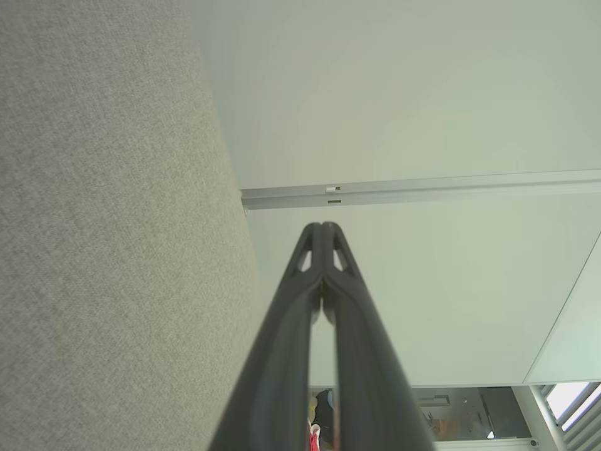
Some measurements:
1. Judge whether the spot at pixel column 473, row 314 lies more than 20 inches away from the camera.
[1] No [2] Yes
2
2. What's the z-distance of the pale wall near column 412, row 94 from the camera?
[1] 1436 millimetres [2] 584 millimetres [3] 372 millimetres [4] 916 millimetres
2
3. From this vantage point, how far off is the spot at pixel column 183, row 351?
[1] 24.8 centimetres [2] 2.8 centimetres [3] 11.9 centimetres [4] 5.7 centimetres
1
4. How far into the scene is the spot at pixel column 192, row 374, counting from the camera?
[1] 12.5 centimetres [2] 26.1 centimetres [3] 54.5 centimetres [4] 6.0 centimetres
2
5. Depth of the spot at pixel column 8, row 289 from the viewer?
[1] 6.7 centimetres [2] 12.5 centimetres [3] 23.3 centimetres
2
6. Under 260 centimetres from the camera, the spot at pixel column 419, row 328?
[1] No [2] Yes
2
